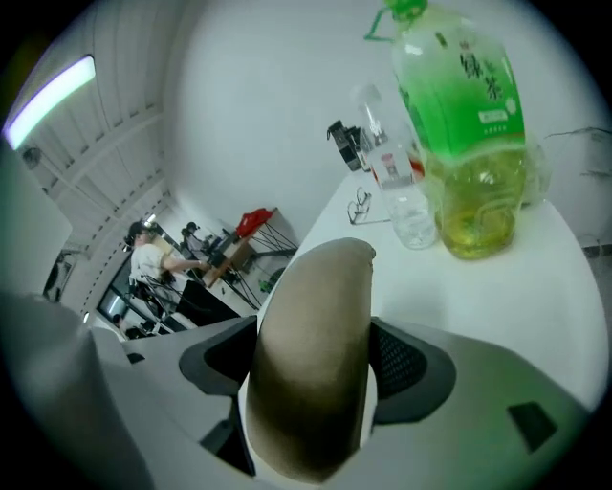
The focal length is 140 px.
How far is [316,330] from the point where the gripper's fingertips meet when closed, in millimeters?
47

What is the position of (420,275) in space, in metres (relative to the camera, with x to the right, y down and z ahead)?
(0.165, 0.040, 0.179)

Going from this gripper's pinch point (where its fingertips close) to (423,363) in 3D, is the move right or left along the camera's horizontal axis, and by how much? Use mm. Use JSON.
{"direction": "right", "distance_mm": 56}

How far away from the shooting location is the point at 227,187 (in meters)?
1.592

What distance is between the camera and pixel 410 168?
0.131 meters

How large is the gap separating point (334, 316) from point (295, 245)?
6.129 feet

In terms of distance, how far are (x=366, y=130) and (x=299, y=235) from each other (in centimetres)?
159.4

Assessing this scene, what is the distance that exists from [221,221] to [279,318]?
2.924m

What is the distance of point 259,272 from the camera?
2487mm

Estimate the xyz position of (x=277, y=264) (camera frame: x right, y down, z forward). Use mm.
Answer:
(-493, 270, 2292)

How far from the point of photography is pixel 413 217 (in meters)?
0.175

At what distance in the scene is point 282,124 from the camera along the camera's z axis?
2.609 ft

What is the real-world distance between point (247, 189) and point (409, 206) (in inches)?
65.11

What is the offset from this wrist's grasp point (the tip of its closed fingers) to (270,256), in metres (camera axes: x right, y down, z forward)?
(-0.699, 0.114, 2.509)

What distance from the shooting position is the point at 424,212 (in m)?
0.164

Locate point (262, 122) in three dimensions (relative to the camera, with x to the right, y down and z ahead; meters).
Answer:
(-0.330, -0.909, 0.819)

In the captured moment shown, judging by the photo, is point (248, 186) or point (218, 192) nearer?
point (248, 186)

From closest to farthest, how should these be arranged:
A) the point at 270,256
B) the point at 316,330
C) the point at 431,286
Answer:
the point at 316,330 < the point at 431,286 < the point at 270,256

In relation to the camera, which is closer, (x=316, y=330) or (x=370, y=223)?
(x=316, y=330)

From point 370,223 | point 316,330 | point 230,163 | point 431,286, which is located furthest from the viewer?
point 230,163

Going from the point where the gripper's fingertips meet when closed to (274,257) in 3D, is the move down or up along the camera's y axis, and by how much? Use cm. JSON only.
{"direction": "down", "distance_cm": 12.3}

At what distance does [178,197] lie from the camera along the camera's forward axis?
2.643 meters

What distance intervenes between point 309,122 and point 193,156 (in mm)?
1668

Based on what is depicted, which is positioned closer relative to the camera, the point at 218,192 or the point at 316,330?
the point at 316,330

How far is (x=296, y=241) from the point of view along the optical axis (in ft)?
6.044

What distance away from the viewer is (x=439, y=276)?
158mm

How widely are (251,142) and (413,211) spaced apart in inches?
51.70
